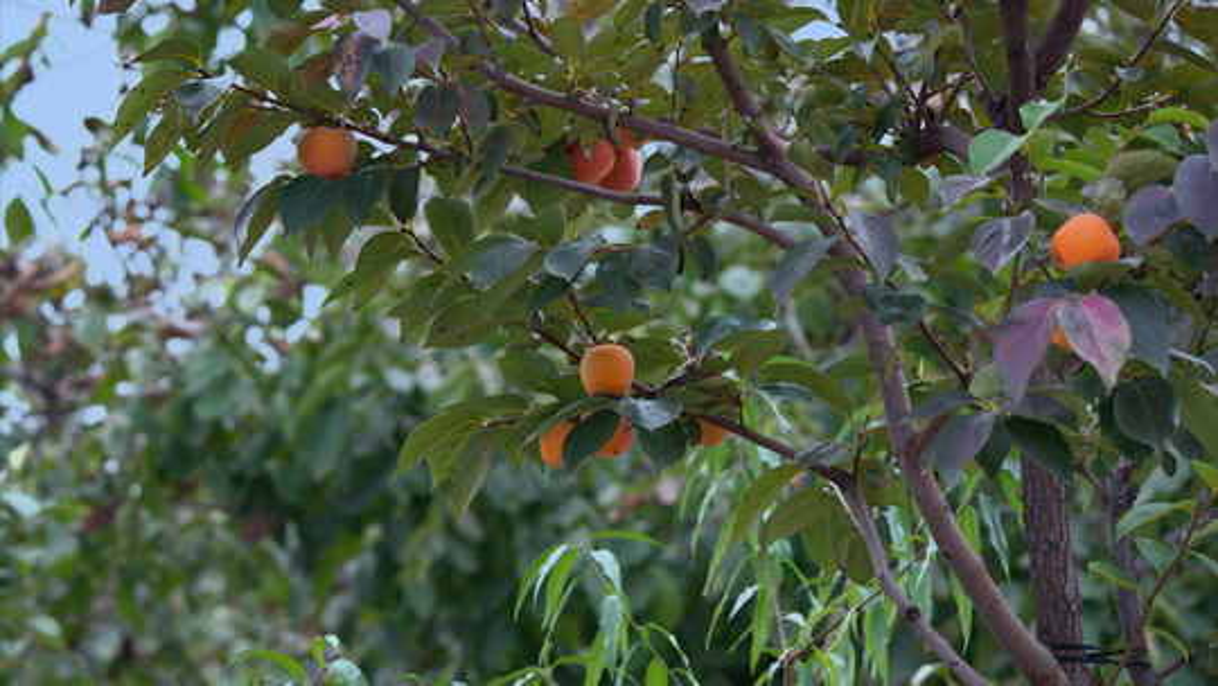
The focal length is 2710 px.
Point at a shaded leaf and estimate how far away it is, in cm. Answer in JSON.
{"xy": [1097, 332], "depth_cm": 239.2}
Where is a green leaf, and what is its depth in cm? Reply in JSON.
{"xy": [454, 425], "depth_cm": 297.4}
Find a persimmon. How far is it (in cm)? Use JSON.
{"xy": [1083, 242], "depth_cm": 256.7}
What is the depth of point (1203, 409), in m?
2.728
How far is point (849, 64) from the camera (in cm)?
308.7
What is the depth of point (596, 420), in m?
2.818
